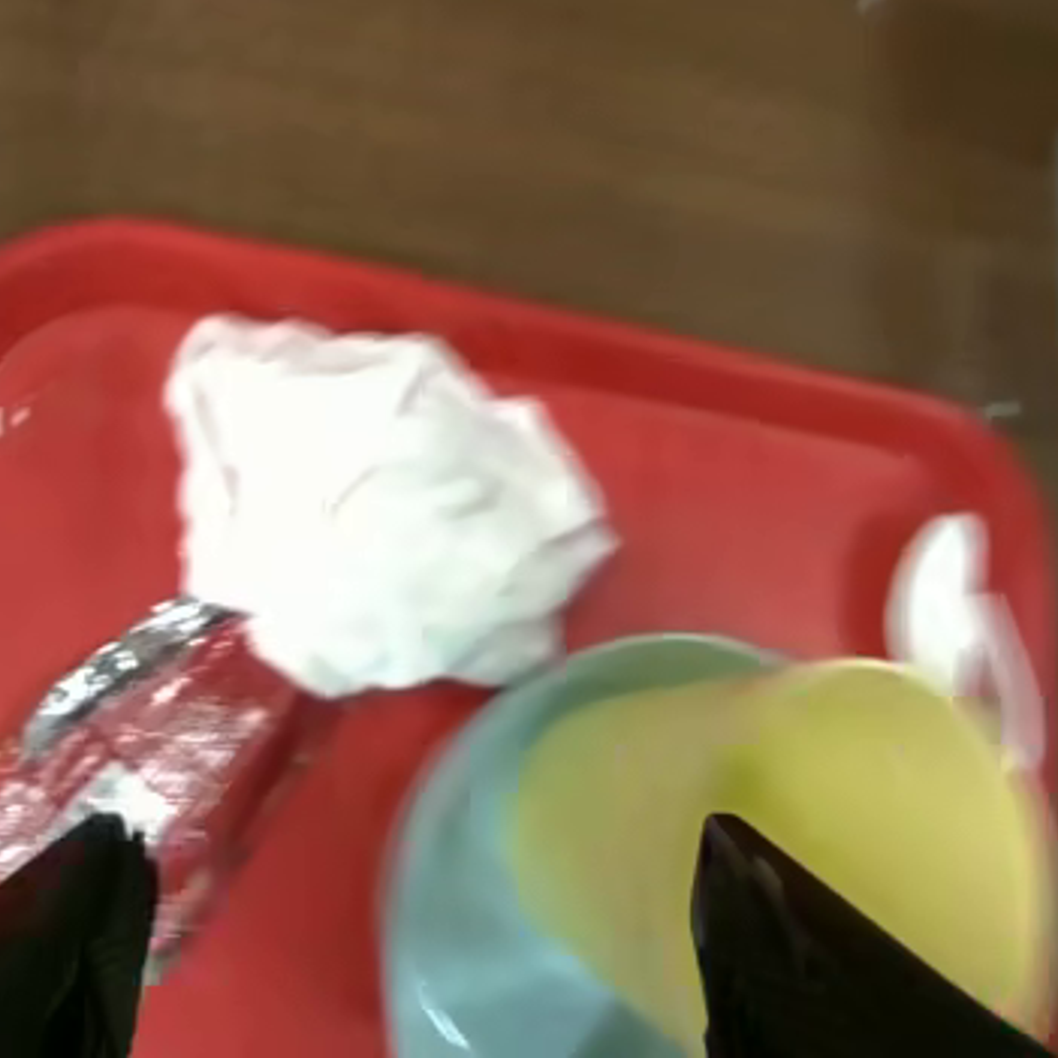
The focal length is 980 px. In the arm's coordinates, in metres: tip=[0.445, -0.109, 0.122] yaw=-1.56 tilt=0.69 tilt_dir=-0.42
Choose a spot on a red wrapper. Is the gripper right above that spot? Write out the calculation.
Red wrapper: at (107, 764)
Where the gripper would land: (238, 760)
Gap right in the image ≈ -0.026 m
Gap up in the image ≈ -0.001 m
Image right, in the arm's axes = (cos(yaw), sin(yaw)) = (cos(-1.56), sin(-1.56)) = (0.011, -1.000)
Image up, in the arm's axes = (-sin(yaw), cos(yaw)) = (1.000, 0.011)
Move = gap right · image right + gap up · image up = -0.026 · (0.011, -1.000) + (-0.001) · (1.000, 0.011) = (-0.001, 0.026) m
New position = tip + move = (0.445, -0.109) + (-0.001, 0.026) = (0.444, -0.083) m
Distance to move = √((-0.001)² + 0.026²) = 0.026 m
Lined up (within 0.02 m)? 0.026 ≥ 0.02, so no
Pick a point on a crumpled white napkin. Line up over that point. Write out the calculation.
Crumpled white napkin: at (378, 510)
Where the gripper would land: (238, 760)
Gap right in the image ≈ 0.023 m
Gap up in the image ≈ 0.051 m
Image right, in the arm's axes = (cos(yaw), sin(yaw)) = (cos(-1.56), sin(-1.56)) = (0.011, -1.000)
Image up, in the arm's axes = (-sin(yaw), cos(yaw)) = (1.000, 0.011)
Move = gap right · image right + gap up · image up = 0.023 · (0.011, -1.000) + 0.051 · (1.000, 0.011) = (0.051, -0.022) m
New position = tip + move = (0.445, -0.109) + (0.051, -0.022) = (0.496, -0.131) m
Distance to move = √(0.051² + (-0.022)²) = 0.056 m
Already lined up (within 0.02 m)? 0.056 ≥ 0.02, so no
